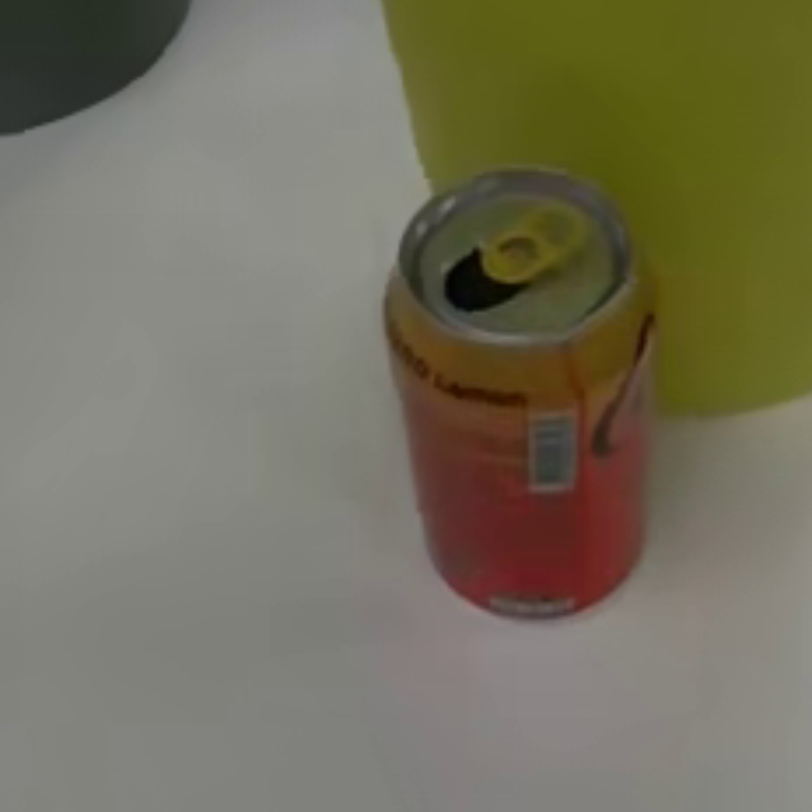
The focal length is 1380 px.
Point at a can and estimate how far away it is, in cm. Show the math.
Location: (519, 341)
Opposite edges: (400, 392), (649, 392)
Apparent size = 649 - 400 = 249 px
Physical size: about 5.8 cm
Distance from the camera = focal length * physical size / apparent size = 1380 * 5.8 / 249 = 32.1 cm
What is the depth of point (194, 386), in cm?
45.9
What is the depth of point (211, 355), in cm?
46.7
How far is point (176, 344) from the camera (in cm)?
47.1
